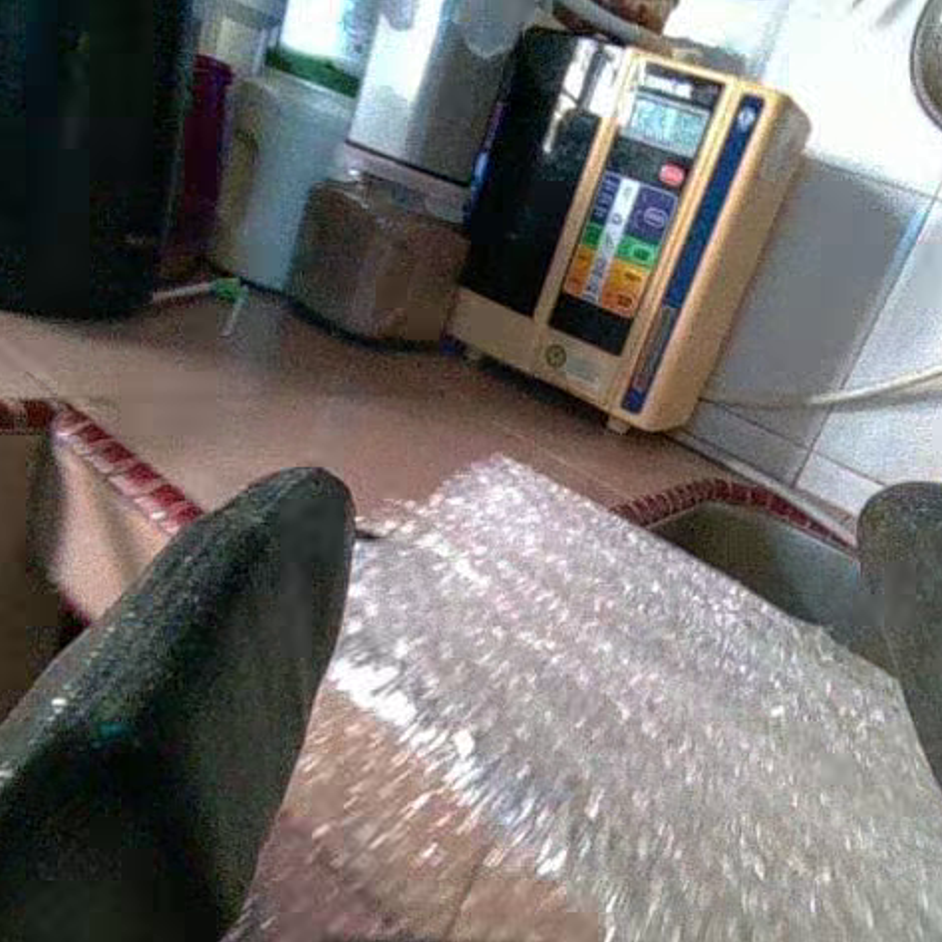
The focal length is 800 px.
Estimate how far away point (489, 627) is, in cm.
28.8
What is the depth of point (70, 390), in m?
0.392
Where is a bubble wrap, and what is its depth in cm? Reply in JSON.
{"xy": [577, 740], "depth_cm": 24.8}
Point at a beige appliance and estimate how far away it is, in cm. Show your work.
Position in the image: (634, 167)
Edges: (565, 387), (672, 60)
Size in pixels = sqrt((672 - 565)^2 + (387 - 60)^2) = 344 px
Real size ≈ 26.6 cm
Depth = focal length * real size / size in pixels = 800 * 26.6 / 344 = 61.9 cm
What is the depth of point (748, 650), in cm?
30.7
